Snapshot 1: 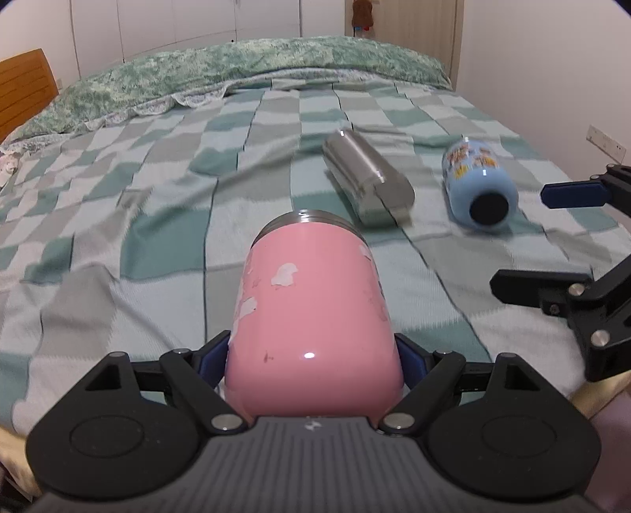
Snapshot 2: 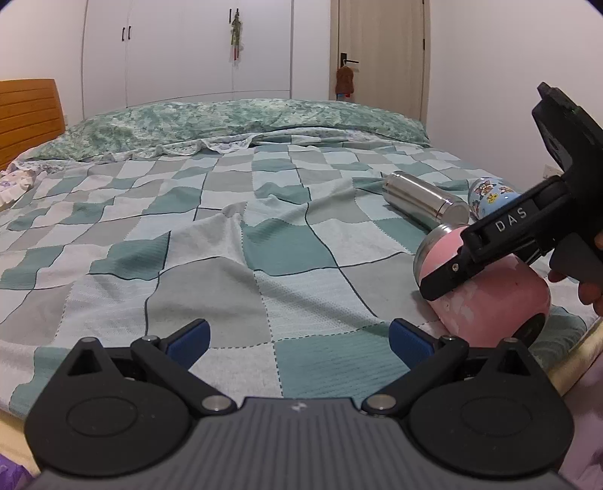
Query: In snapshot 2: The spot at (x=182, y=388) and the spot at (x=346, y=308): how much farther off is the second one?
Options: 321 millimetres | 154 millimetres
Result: 154 millimetres
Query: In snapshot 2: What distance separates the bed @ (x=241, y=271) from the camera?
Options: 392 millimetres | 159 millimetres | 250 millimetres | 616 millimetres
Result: 250 millimetres
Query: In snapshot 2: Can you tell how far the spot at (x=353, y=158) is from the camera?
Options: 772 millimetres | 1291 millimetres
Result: 772 millimetres
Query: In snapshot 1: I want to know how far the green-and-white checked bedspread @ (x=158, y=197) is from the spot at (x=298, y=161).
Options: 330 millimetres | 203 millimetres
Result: 203 millimetres
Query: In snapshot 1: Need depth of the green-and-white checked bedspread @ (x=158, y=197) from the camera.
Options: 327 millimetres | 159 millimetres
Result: 327 millimetres
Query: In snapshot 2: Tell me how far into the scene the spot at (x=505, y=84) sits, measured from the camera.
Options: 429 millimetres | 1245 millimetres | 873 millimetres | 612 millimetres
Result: 1245 millimetres
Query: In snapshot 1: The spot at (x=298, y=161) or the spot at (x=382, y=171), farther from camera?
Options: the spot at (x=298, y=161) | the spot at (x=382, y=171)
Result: the spot at (x=298, y=161)
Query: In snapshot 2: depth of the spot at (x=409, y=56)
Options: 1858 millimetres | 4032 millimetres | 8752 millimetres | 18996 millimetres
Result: 1858 millimetres
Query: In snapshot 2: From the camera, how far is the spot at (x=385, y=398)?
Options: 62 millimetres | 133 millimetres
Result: 62 millimetres
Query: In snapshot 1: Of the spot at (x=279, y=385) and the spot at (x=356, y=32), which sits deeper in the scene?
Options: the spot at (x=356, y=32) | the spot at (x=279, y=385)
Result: the spot at (x=356, y=32)
